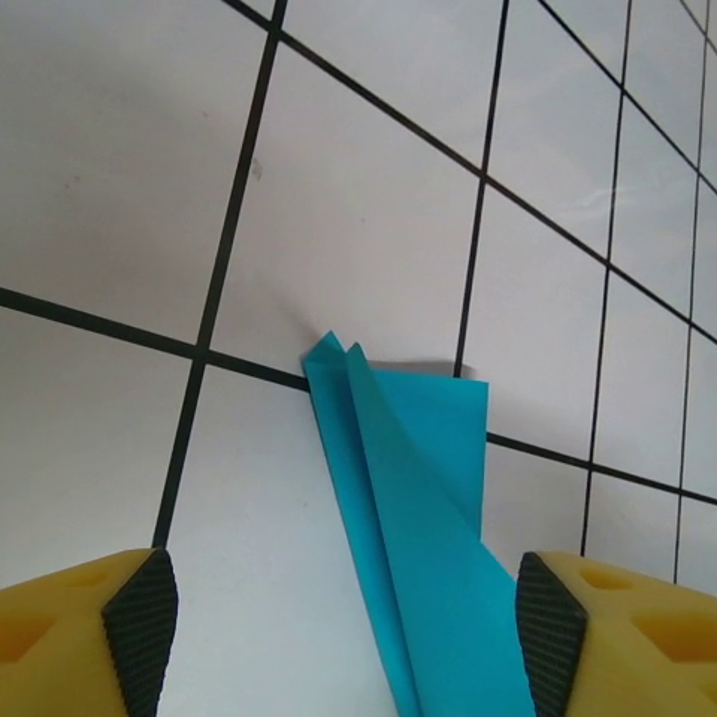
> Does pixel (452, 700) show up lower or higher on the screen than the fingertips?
lower
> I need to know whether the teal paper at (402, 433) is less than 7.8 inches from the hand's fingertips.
yes
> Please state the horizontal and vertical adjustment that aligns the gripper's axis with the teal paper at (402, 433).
right by 0.7 inches, then down by 1.2 inches
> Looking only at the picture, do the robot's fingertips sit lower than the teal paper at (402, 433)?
yes
